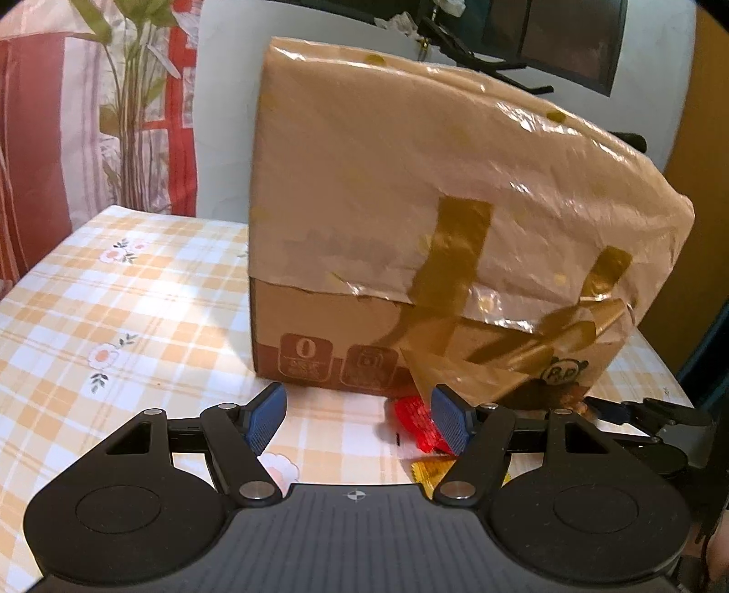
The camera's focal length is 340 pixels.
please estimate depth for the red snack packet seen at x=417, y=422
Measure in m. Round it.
0.22m
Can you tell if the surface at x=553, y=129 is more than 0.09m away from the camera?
Yes
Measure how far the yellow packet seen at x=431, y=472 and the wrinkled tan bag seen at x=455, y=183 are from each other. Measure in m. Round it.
0.17m
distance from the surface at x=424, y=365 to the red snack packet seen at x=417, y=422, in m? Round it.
0.07m
